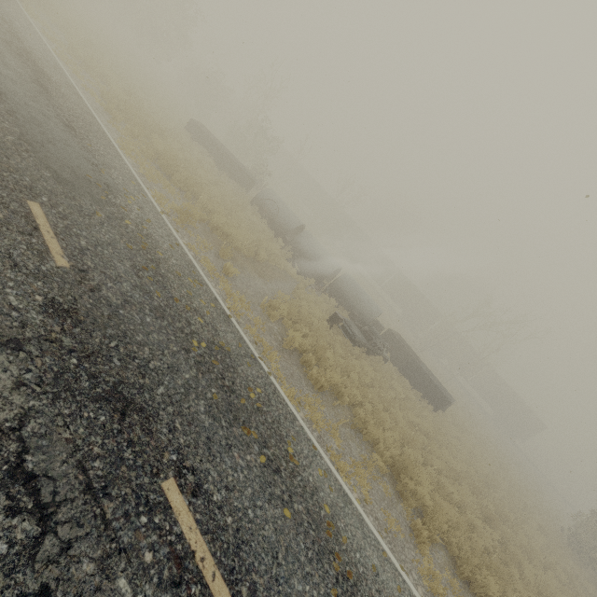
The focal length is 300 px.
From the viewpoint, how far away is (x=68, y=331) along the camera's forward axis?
3.88m

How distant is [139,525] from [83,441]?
1.03 metres

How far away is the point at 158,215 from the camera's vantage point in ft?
27.9

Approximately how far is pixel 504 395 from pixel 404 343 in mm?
29518

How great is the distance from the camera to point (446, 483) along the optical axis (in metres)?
10.7

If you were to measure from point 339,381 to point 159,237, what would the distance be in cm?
644

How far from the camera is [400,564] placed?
581cm

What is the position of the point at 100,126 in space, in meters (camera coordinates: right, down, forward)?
(-6.61, -5.74, 9.95)

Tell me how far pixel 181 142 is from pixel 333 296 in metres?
13.0

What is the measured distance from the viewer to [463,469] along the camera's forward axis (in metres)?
13.6

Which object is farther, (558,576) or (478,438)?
(478,438)

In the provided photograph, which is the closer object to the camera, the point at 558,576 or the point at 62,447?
the point at 62,447

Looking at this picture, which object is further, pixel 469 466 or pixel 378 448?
pixel 469 466

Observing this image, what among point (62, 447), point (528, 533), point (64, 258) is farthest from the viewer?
point (528, 533)

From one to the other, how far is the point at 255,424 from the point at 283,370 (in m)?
2.75

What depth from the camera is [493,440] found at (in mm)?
29531

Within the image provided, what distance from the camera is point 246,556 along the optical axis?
3584mm

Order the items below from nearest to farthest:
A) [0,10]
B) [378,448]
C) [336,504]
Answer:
1. [336,504]
2. [378,448]
3. [0,10]

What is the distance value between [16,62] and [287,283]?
11602 millimetres

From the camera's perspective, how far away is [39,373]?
10.8 ft

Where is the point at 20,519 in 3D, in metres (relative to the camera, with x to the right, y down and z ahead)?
(-2.27, 1.80, 2.44)
